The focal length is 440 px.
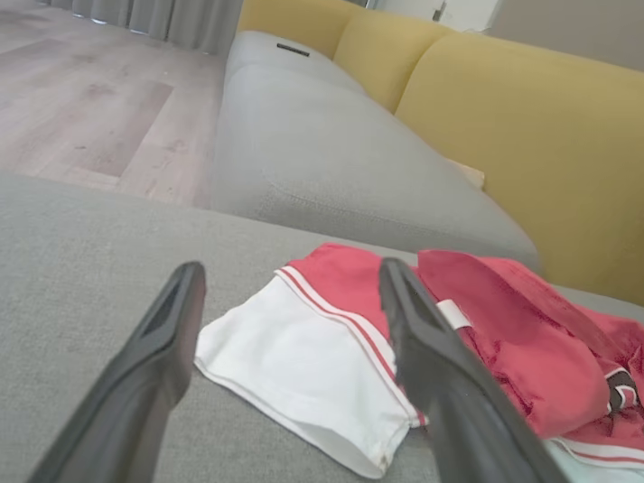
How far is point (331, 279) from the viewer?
359 mm

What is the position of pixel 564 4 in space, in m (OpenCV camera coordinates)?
(0.777, -0.762, 1.438)

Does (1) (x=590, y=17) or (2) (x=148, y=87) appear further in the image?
(2) (x=148, y=87)

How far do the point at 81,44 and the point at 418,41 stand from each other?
6.149 feet

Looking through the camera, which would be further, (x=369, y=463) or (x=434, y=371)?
(x=369, y=463)

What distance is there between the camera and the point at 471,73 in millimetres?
1277

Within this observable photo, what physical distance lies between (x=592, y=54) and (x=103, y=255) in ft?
4.777

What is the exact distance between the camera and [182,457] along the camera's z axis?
0.670ft

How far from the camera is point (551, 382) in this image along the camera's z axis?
29.2 centimetres

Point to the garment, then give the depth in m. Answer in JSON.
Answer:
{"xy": [506, 342], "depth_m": 0.334}

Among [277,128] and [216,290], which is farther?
[277,128]

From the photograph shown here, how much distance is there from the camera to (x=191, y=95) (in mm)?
2186

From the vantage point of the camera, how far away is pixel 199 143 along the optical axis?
1651 millimetres

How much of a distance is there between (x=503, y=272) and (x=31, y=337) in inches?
12.46

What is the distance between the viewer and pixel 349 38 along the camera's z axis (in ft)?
8.259

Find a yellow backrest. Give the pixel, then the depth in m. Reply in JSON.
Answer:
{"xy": [596, 153], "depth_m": 0.823}

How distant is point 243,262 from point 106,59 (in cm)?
239.6

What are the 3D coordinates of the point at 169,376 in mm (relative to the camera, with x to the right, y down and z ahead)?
(-27, 24, 77)

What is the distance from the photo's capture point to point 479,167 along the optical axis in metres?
1.138
